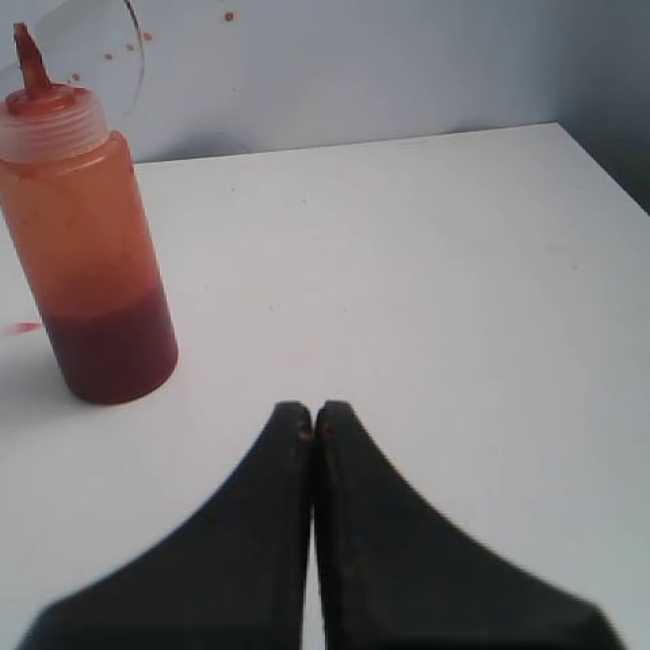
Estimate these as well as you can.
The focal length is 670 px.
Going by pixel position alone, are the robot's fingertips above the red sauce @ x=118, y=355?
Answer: no
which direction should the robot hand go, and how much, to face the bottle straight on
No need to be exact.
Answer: left by 4 in; up by 1 in
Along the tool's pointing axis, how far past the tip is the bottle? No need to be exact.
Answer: about 9 in
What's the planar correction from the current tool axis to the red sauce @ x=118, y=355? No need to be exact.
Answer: left by 4 in; down by 4 in
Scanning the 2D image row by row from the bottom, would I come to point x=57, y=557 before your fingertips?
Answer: yes
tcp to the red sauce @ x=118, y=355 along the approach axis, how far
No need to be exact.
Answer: about 10 in
